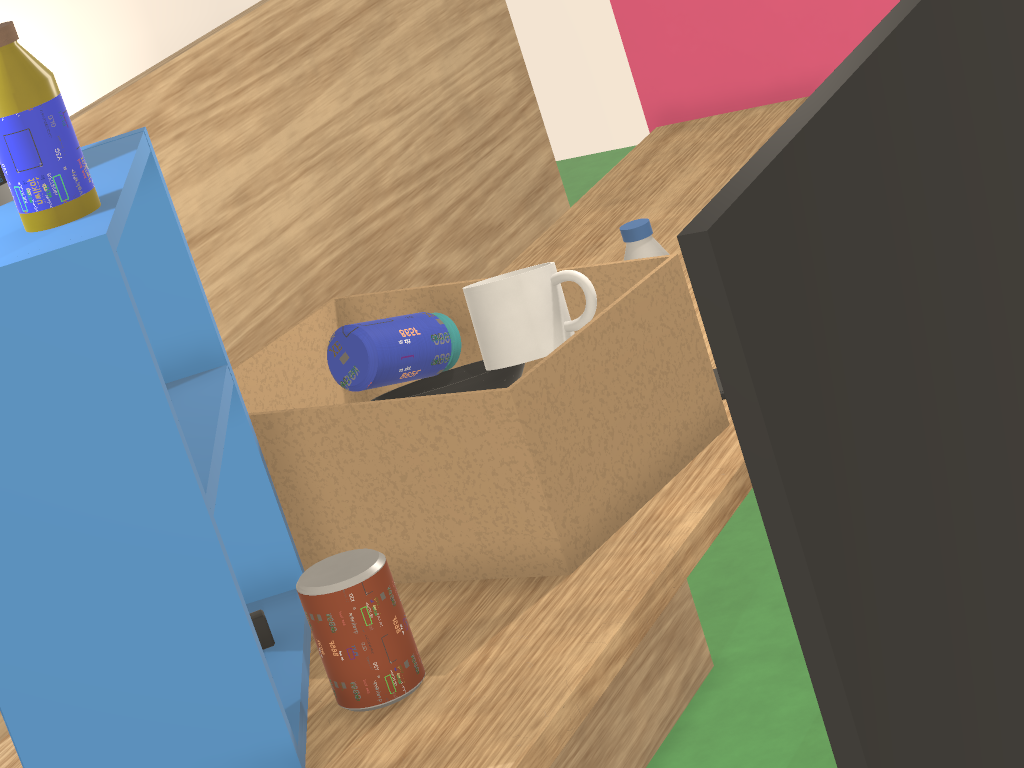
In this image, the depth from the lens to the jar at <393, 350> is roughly 2.56 meters.
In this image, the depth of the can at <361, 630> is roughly 2.16 meters.
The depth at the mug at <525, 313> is 2.47 meters.
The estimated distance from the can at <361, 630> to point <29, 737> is 0.27 meters.
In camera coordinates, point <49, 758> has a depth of 2.09 meters.
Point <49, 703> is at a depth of 2.08 meters.
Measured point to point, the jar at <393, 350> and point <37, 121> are 0.59 meters apart.
